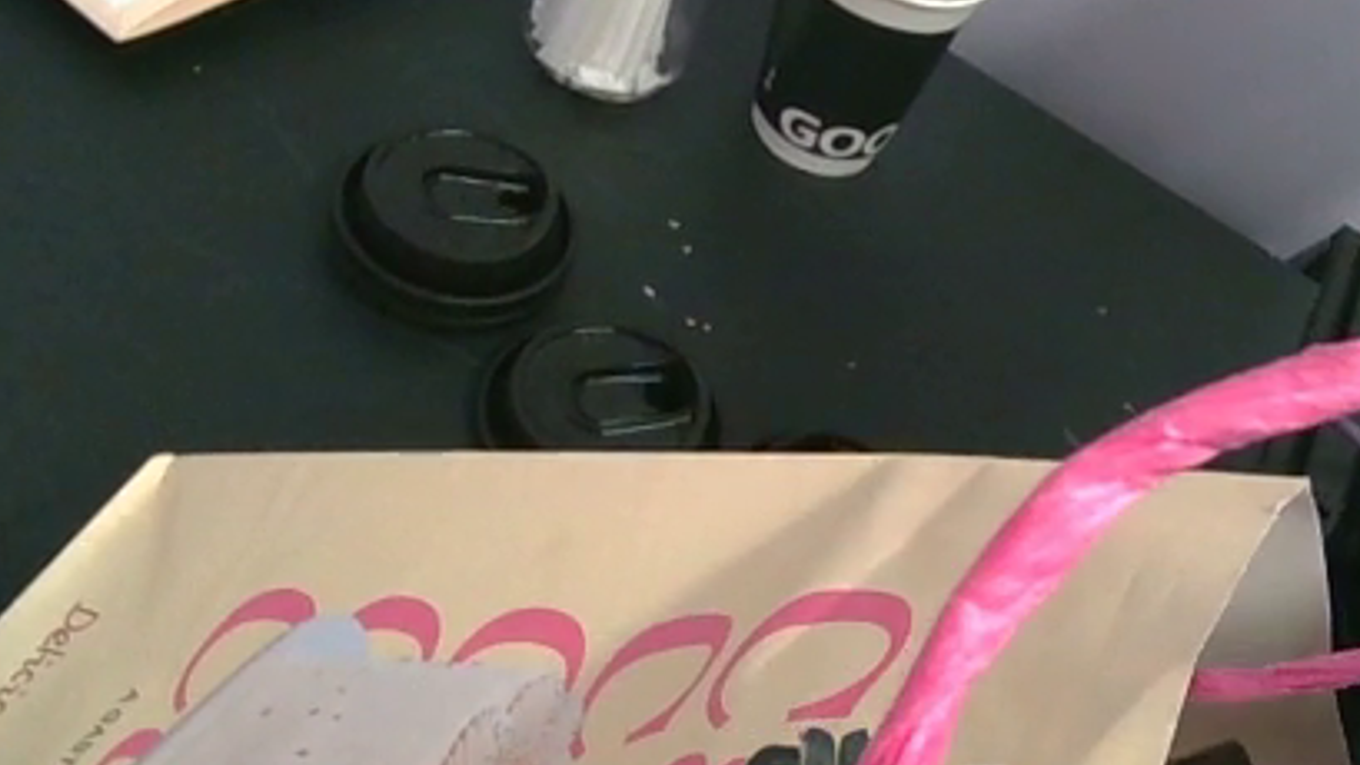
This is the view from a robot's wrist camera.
**Is the breadth of the black lid at (450, 221) smaller than 4 centimetres?
Options: No | Yes**
No

**Find the real distance, not the image one, between the cup at (859, 41) and the black lid at (450, 221).
Options: 18.0 centimetres | 34.8 centimetres**
18.0 centimetres

